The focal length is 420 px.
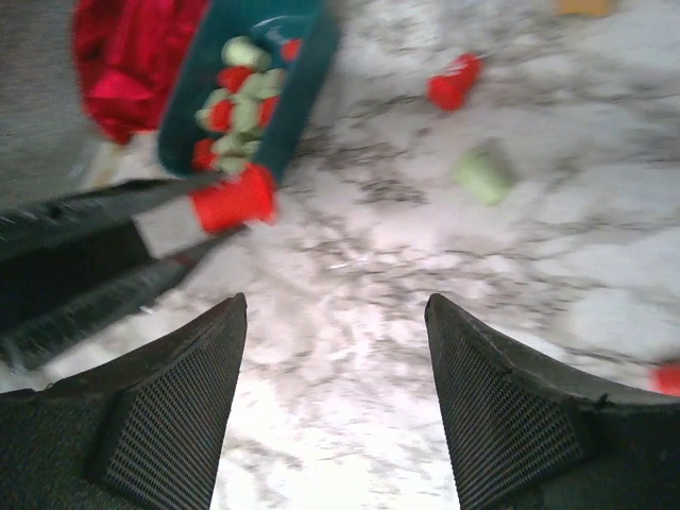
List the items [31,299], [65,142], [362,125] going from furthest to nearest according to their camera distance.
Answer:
[65,142]
[362,125]
[31,299]

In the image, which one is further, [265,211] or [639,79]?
[639,79]

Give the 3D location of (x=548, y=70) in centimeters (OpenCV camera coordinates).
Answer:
(17.2, -15.5, 34.4)

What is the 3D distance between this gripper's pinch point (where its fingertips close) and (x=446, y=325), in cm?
4.5

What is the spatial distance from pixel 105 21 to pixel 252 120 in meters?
0.33

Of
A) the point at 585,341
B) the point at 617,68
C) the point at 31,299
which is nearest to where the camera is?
the point at 31,299

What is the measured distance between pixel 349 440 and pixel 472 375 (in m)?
0.30

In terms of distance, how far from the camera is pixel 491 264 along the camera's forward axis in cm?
33.6

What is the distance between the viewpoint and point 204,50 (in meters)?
0.48

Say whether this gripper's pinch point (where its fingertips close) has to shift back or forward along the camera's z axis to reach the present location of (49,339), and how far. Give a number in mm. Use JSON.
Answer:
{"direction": "forward", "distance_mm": 39}

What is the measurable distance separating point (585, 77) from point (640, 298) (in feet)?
0.58

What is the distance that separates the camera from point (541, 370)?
0.275 ft

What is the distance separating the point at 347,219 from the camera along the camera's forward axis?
1.335ft

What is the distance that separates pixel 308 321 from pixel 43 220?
0.828 ft

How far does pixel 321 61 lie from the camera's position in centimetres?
42.9

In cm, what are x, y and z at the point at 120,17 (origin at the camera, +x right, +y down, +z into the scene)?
(-30.0, -32.5, 55.8)

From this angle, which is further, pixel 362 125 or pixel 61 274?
pixel 362 125

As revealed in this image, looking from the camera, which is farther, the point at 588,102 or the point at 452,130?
the point at 452,130

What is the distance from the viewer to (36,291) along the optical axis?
0.648 feet

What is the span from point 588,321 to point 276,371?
10.81 inches

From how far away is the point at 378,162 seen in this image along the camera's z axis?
40.3cm

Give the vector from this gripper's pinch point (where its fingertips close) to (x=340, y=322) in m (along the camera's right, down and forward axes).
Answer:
(0.004, 0.043, 0.240)

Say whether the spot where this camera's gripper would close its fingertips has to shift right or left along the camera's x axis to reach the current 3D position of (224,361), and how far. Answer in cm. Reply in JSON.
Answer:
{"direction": "left", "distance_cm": 2.8}

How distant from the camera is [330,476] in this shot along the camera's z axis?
0.36 m

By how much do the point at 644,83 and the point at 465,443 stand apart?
333 mm

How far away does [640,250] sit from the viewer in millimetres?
289

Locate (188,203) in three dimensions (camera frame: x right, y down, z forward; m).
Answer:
(-0.191, -0.067, 0.517)
